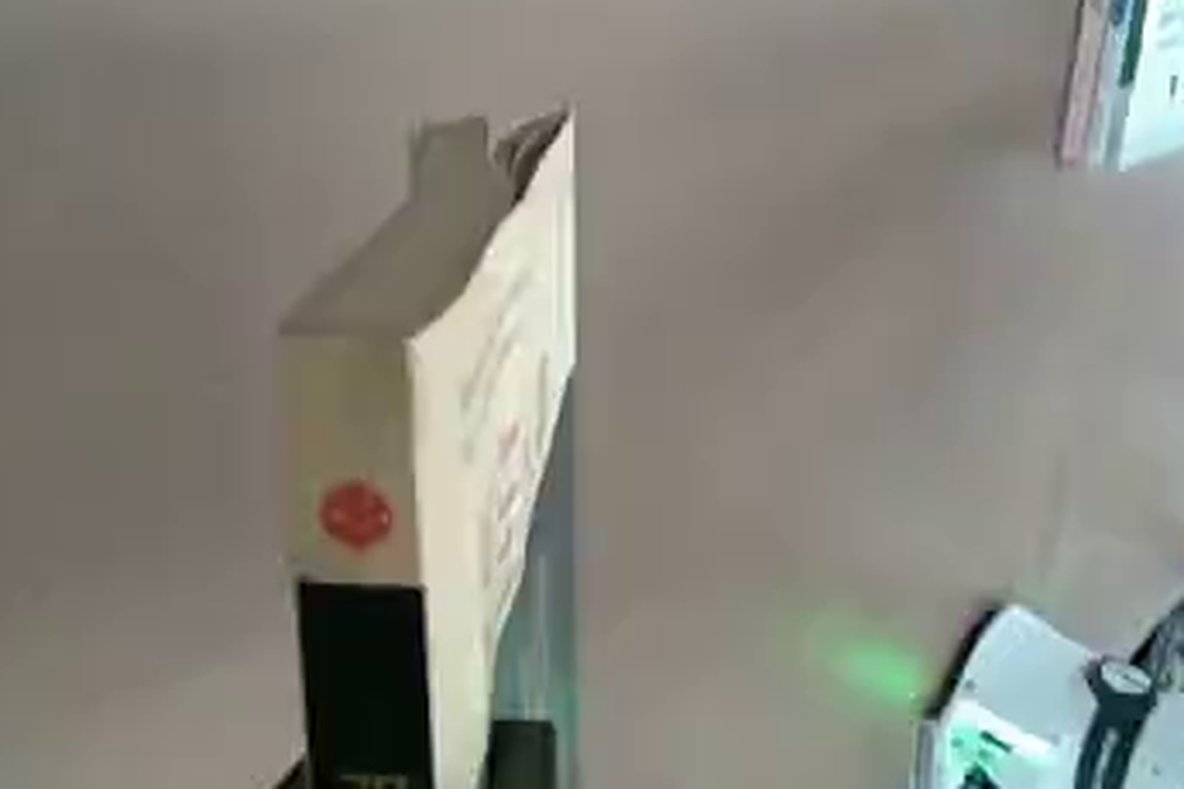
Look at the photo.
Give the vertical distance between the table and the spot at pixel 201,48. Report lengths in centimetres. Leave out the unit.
0
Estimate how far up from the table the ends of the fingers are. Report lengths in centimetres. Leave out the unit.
29
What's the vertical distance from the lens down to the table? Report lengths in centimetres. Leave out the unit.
38
